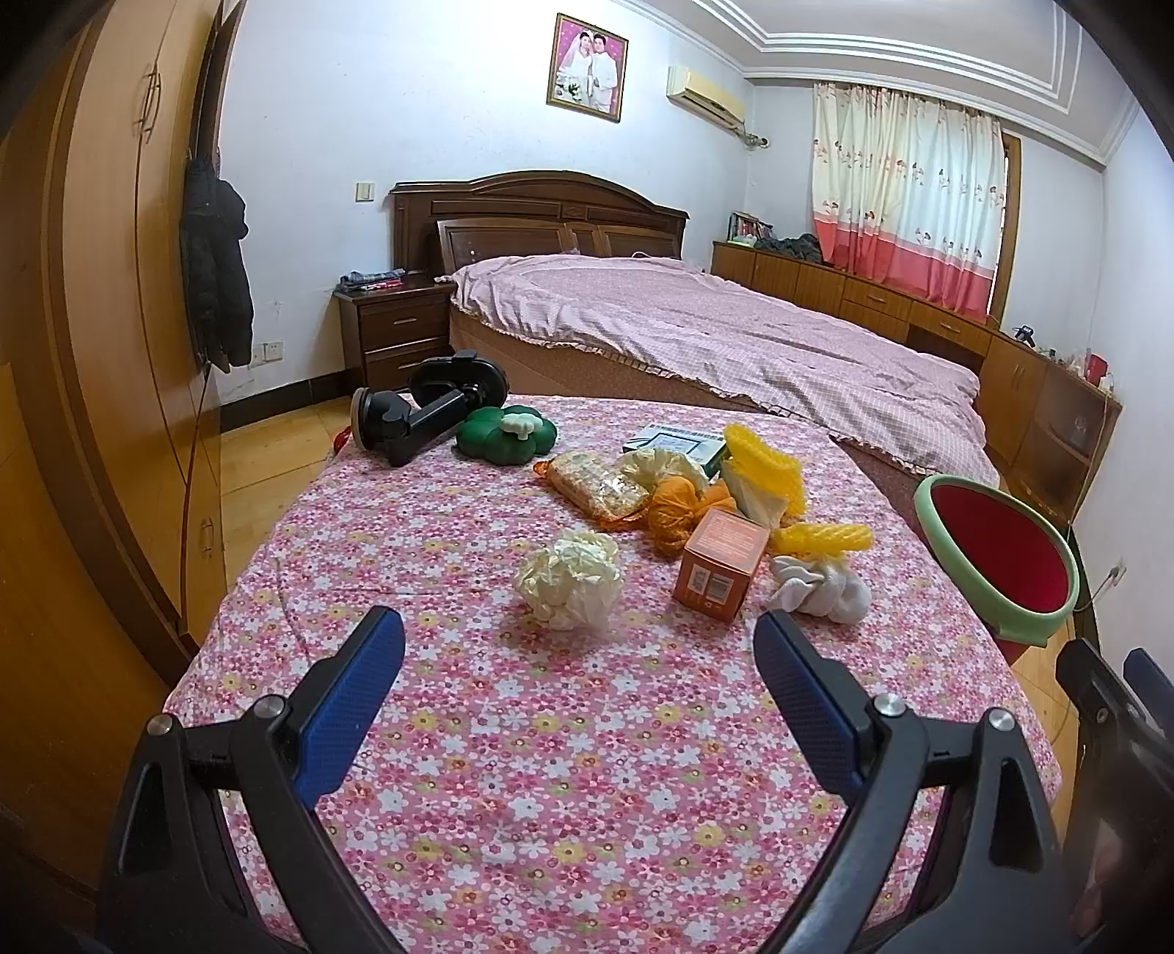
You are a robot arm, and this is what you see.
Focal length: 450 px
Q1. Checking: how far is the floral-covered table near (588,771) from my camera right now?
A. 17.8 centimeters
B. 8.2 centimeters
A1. A.

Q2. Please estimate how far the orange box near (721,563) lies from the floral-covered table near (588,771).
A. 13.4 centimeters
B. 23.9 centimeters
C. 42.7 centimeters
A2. A.

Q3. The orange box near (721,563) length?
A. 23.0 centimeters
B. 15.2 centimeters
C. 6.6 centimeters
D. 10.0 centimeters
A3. C.

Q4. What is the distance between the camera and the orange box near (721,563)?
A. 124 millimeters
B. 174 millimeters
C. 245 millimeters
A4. C.

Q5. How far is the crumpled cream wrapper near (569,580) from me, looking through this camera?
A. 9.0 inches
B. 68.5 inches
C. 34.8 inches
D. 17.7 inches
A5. A.

